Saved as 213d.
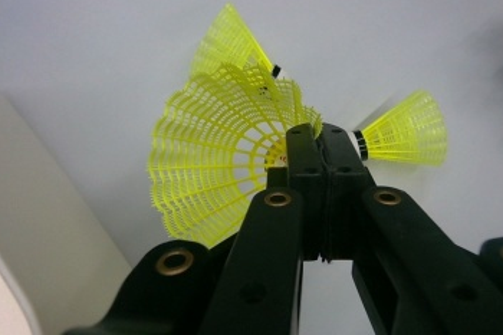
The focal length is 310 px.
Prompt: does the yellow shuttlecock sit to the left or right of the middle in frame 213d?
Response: right

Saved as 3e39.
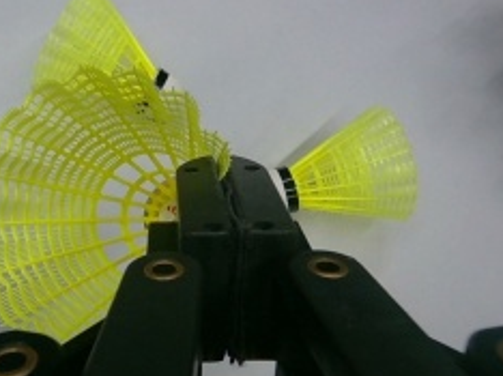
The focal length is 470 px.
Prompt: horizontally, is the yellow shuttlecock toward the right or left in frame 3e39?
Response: right

